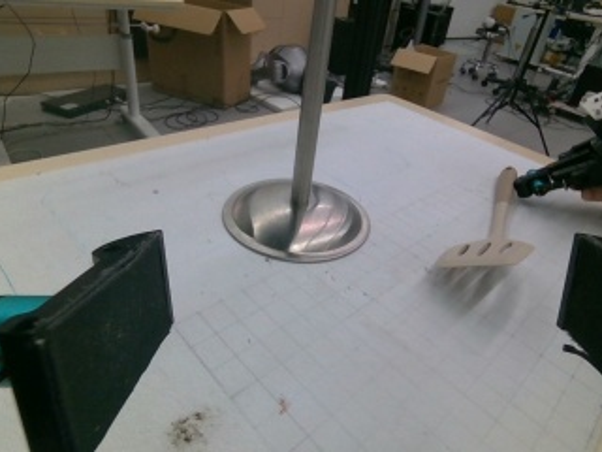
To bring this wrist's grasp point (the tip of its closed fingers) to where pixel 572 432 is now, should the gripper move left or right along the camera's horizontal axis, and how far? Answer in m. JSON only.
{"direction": "right", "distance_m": 0.159}

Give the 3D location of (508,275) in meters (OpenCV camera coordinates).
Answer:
(0.199, 0.048, 0.378)

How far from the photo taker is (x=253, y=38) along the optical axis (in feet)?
8.495

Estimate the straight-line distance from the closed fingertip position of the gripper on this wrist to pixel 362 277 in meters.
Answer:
0.247

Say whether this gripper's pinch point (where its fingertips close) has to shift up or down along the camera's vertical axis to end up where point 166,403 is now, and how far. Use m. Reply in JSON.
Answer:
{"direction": "down", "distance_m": 0.098}

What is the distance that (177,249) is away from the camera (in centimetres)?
36.1

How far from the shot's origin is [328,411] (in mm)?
250

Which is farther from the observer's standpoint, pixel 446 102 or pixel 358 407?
pixel 446 102

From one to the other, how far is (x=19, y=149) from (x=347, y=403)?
1.938m

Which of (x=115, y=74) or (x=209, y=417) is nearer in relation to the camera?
(x=209, y=417)

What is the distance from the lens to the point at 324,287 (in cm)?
34.0

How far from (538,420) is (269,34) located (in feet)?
9.215

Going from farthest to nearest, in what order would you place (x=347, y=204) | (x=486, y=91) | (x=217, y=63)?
(x=486, y=91), (x=217, y=63), (x=347, y=204)

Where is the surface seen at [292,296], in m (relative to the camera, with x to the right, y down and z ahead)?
(-0.006, 0.056, 0.327)

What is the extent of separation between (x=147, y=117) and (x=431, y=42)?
260.0 cm

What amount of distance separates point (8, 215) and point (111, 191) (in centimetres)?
8.8

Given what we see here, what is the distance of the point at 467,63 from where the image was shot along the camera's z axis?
350.8 cm

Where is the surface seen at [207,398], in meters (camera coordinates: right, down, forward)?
(-0.056, 0.104, 0.250)

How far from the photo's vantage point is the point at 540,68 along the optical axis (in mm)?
3302

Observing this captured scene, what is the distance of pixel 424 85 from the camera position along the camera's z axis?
104.67 inches

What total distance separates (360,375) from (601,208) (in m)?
0.455

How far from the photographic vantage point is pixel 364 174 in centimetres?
52.0

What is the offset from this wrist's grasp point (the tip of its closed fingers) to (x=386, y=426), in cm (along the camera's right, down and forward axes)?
(3.6, 11.4, 13.2)

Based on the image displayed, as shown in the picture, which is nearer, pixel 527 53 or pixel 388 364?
pixel 388 364

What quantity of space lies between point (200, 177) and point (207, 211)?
0.231 feet

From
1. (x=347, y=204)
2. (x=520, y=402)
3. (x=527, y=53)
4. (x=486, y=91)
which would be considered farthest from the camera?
(x=486, y=91)

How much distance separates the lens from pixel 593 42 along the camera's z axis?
320.5 centimetres
